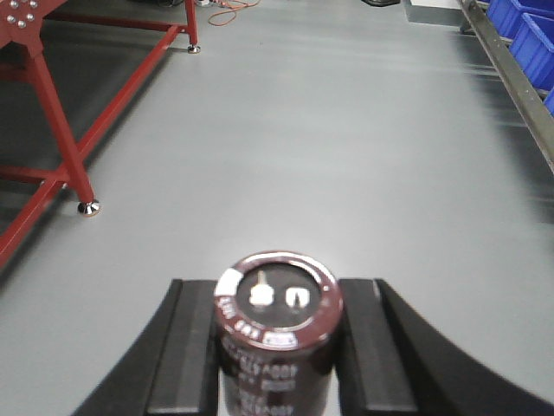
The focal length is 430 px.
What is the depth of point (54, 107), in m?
1.309
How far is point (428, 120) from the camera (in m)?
2.111
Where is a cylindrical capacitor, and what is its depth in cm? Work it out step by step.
Pixel: (278, 299)
Edge pixels: (219, 333), (333, 333)
Size in pixels = 333 - 219 = 114 px
Real size: about 2.8 cm
Depth = focal length * real size / size in pixels = 430 * 2.8 / 114 = 10.6 cm
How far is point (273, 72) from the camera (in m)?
2.393
